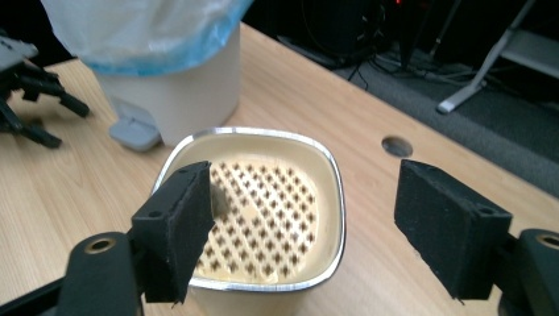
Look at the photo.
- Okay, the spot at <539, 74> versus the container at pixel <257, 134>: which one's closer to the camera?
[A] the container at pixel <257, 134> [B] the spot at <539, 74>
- [A]
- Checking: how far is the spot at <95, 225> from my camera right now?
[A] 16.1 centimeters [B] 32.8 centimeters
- [B]
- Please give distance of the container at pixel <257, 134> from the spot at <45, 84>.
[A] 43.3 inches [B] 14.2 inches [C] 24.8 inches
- [B]
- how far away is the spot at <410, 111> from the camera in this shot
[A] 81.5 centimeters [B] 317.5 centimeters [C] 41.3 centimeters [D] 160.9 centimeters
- [D]
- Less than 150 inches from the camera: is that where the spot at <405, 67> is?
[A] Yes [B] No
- [A]
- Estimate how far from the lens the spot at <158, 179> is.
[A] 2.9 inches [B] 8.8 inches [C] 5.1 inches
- [B]
